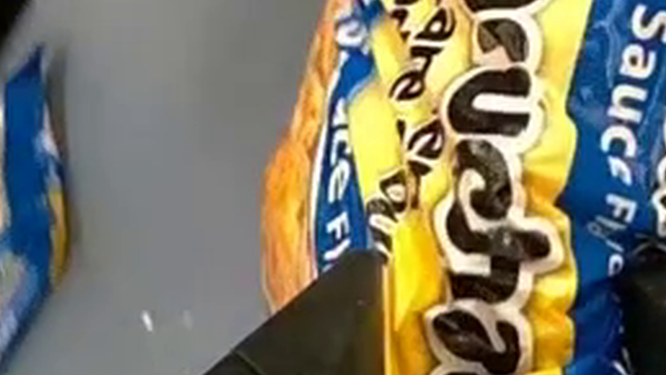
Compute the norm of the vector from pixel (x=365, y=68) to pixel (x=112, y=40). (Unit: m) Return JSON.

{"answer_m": 0.188}

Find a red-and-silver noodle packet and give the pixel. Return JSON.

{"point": null}

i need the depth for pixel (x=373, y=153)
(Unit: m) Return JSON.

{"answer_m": 0.107}

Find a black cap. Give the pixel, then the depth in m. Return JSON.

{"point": null, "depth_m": null}

